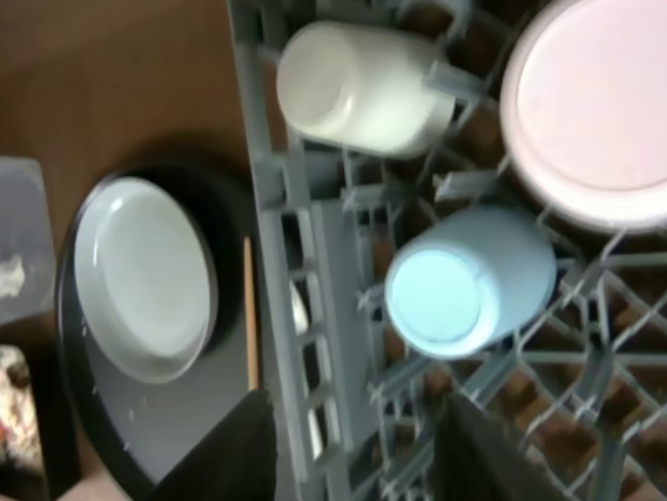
Taking depth into account, the pale round plate located at column 143, row 257 and the blue cup located at column 471, row 273 are 37.2 centimetres apart.
Measured across, the blue cup comes to 6.1 centimetres.
The pale round plate located at column 143, row 257 lies at roughly 51.3 centimetres from the camera.
Measured from the camera, the blue cup is 23.9 centimetres away.
